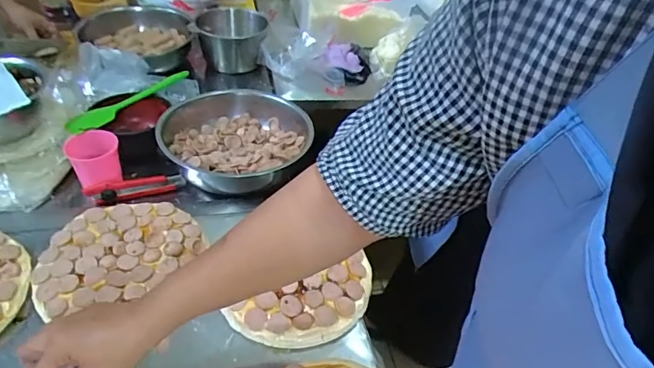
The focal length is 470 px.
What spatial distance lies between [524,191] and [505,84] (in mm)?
60

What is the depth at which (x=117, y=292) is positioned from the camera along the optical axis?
1.795 feet

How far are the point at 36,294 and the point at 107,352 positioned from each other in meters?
0.205

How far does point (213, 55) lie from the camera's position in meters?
1.104

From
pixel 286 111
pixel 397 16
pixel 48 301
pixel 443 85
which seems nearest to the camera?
pixel 443 85

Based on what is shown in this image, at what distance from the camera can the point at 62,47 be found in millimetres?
1097

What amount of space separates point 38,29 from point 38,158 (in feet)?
1.577

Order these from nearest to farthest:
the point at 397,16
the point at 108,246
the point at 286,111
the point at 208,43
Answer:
1. the point at 108,246
2. the point at 286,111
3. the point at 208,43
4. the point at 397,16

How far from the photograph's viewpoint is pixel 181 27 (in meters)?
1.167

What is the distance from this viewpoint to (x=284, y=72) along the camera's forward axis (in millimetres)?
1059

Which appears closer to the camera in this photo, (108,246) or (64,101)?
(108,246)

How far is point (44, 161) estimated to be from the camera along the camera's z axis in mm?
774

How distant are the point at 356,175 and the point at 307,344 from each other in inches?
10.75

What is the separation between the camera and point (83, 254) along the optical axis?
586 millimetres

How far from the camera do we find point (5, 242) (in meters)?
0.592

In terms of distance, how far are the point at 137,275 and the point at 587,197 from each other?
512 millimetres

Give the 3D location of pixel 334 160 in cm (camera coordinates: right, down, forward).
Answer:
(0.6, -1.9, 37.8)

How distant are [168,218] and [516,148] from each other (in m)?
0.508

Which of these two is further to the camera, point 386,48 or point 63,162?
point 386,48

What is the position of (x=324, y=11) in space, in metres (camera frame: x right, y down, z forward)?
(-0.005, -0.443, 1.196)

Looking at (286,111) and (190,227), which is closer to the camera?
(190,227)

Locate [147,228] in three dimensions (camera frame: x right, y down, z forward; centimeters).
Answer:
(-24.0, 5.9, 62.2)

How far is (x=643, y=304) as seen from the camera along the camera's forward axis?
0.175m
